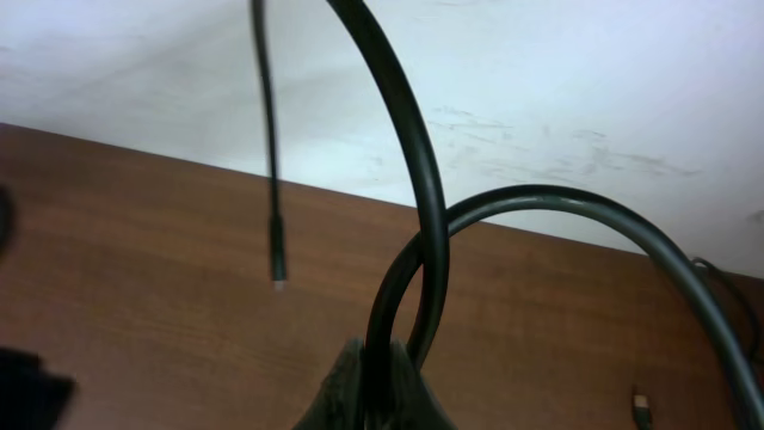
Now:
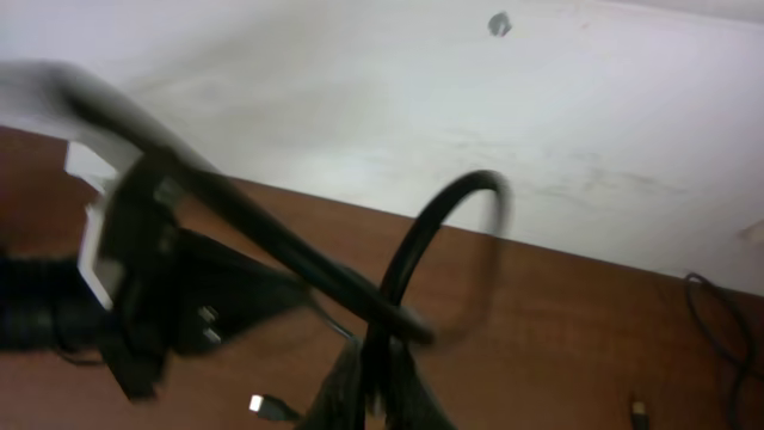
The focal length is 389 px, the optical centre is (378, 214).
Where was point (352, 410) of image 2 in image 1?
on the gripper
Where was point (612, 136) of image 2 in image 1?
[619, 114]
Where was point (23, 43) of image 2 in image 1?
out of view
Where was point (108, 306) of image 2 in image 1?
moved
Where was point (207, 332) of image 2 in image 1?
moved
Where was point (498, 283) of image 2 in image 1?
[493, 273]
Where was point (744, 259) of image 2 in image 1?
[753, 243]
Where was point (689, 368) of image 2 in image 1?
[693, 357]
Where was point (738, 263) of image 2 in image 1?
[747, 247]
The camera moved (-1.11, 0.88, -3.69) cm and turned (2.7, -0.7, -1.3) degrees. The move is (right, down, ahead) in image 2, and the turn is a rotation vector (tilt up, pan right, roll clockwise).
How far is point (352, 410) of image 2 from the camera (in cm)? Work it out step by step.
Same point in image 1: it moves with the camera, so can't triangulate
Depth by eye ≈ 6.1 cm
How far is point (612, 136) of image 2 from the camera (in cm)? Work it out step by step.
Same point in image 1: (619, 114)
Lens distortion: small
Without the rotation = (619, 114) rotated by (-2.7, 0.7, 1.3) degrees = (625, 138)
Disparity in x = 625 − 612 = 13 px
Pixels from centre = 625 − 378 = 247 px
Depth = (focal length × move right − pixels from centre × move ahead) ÷ disparity = (389 × (-1.11) − 247 × (-3.69)) ÷ 13 = (-431.79 − (-911.43)) ÷ 13 = 479.64 ÷ 13 = 36.9 cm
